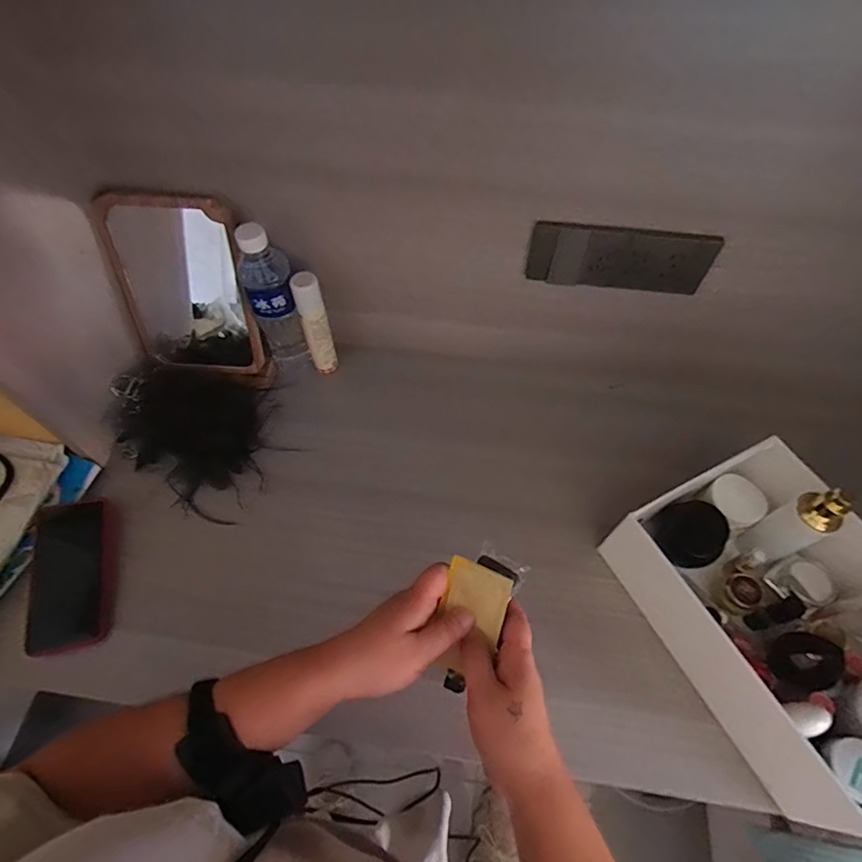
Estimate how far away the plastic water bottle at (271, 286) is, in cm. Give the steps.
Edge pixels: (254, 222), (282, 368)
Real size ≈ 18.7 cm
Size in pixels = √((282 - 254)² + (368 - 222)²) = 149 px
Focal length ≈ 500 px
Distance from the camera = focal length · real size / size in pixels = 500 · 18.7 / 149 = 62.8 cm
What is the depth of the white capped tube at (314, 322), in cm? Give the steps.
Edge pixels: (301, 271), (328, 374)
Real size ≈ 13.8 cm
Size in pixels = √((328 - 301)² + (374 - 271)²) = 106 px
Distance from the camera = focal length · real size / size in pixels = 500 · 13.8 / 106 = 65.1 cm
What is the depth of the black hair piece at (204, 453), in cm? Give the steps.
Edge pixels: (124, 373), (262, 482)
Real size ≈ 22.7 cm
Size in pixels = √((262 - 124)² + (482 - 373)²) = 176 px
Distance from the camera = focal length · real size / size in pixels = 500 · 22.7 / 176 = 64.5 cm
